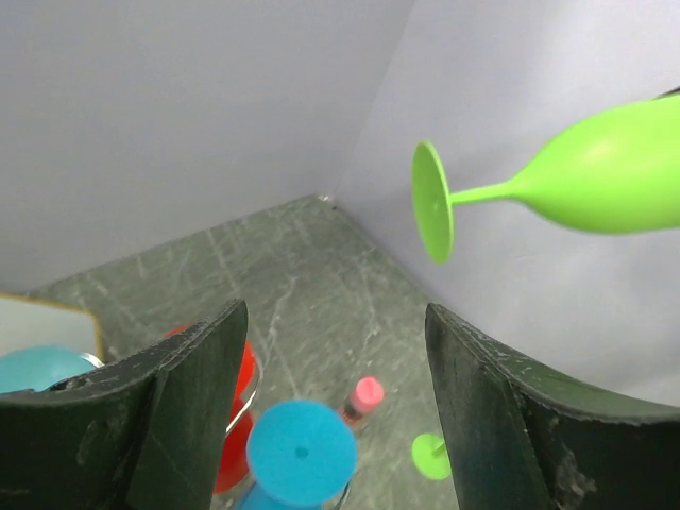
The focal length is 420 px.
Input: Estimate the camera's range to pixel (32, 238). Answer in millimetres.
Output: About 596mm.
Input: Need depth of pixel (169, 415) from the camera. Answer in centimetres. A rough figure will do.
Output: 8cm from the camera.
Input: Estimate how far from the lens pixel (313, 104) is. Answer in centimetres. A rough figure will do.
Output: Maybe 82cm.
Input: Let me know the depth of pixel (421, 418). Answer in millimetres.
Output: Estimated at 726mm.
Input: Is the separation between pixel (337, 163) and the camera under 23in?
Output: no
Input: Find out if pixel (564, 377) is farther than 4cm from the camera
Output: yes
